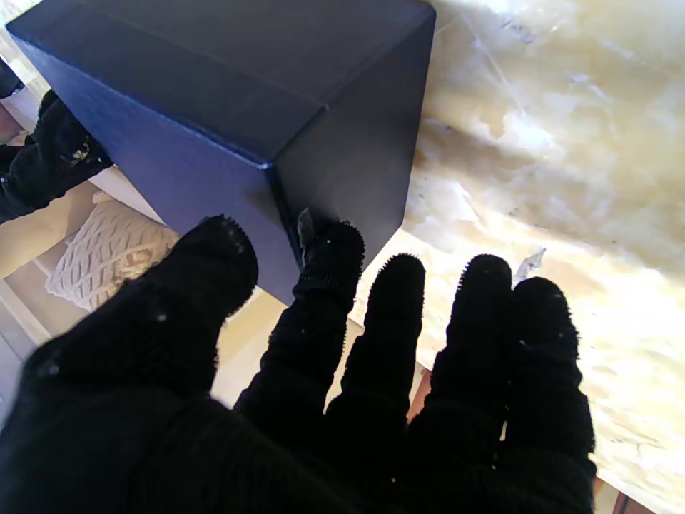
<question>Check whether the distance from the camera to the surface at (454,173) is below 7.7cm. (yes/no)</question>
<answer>no</answer>
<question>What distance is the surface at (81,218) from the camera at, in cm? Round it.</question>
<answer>61cm</answer>
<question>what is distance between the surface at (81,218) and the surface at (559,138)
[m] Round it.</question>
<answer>0.68m</answer>
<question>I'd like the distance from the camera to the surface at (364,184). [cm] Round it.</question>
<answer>15cm</answer>
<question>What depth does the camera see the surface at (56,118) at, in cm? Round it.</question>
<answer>17cm</answer>
